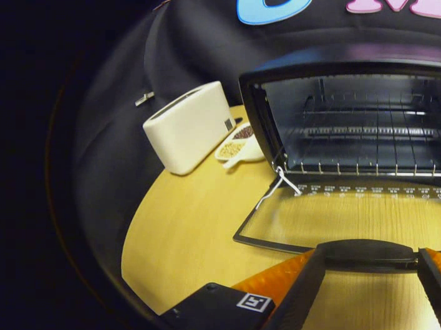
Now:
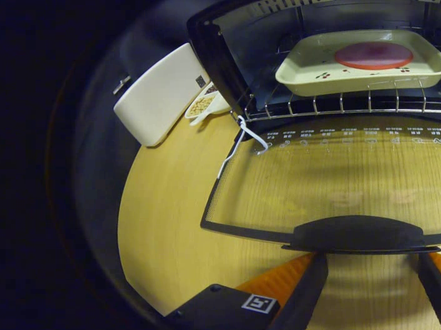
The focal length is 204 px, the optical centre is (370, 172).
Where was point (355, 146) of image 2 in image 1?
[364, 200]
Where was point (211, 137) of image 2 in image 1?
[241, 181]
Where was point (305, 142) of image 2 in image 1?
[328, 194]
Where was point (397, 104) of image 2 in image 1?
[396, 170]
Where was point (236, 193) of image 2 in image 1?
[268, 228]
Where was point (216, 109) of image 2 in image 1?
[248, 157]
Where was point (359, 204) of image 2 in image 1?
[365, 242]
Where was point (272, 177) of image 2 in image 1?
[299, 218]
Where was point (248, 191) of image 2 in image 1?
[278, 227]
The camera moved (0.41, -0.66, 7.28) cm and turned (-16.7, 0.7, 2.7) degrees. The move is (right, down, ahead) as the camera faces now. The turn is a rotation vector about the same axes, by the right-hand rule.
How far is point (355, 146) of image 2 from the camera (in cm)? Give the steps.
Same point in image 1: (364, 200)
Lens distortion: too large to triangulate
Depth ≈ 21.2 cm
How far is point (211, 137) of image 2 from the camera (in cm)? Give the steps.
Same point in image 1: (241, 181)
Lens distortion: too large to triangulate
Depth ≈ 23.3 cm
